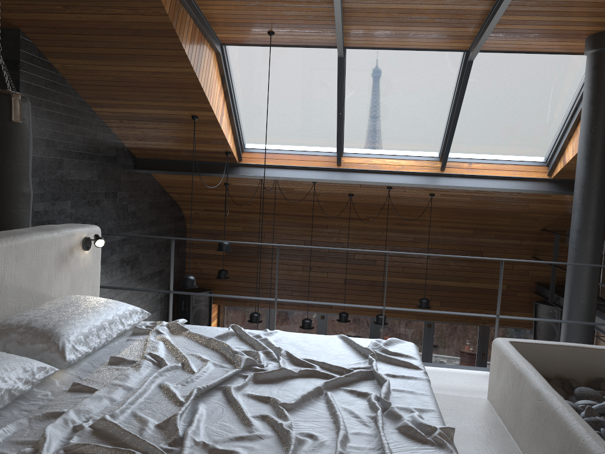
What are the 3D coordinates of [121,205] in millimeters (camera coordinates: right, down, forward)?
(-2286, -259, 6615)

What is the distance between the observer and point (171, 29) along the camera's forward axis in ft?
14.1

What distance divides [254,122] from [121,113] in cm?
161

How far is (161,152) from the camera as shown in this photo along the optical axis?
6.75 m

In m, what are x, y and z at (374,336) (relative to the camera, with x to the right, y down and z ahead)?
(1.30, 2.00, 9.51)

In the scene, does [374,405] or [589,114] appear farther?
[589,114]

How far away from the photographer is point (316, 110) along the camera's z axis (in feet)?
20.7

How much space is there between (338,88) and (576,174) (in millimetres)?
2546

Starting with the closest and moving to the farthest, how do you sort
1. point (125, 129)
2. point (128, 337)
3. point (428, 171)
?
point (128, 337)
point (125, 129)
point (428, 171)

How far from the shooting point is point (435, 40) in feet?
16.8

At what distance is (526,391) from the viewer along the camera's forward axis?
8.21ft

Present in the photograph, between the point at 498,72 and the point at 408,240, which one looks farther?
the point at 408,240

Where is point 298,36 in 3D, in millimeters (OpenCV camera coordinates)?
(-39, -1898, 5266)

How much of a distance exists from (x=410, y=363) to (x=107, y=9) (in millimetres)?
3556

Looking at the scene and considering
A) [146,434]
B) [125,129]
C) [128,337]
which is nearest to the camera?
[146,434]

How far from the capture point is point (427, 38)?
16.7 feet

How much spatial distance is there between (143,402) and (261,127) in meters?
5.14

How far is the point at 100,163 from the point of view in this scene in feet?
19.8

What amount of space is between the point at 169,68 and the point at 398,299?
5.69 metres

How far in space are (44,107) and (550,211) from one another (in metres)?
6.60

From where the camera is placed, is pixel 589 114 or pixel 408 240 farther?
pixel 408 240

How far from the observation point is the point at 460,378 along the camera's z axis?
4.05m

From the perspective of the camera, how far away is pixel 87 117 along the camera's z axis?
5.67 m
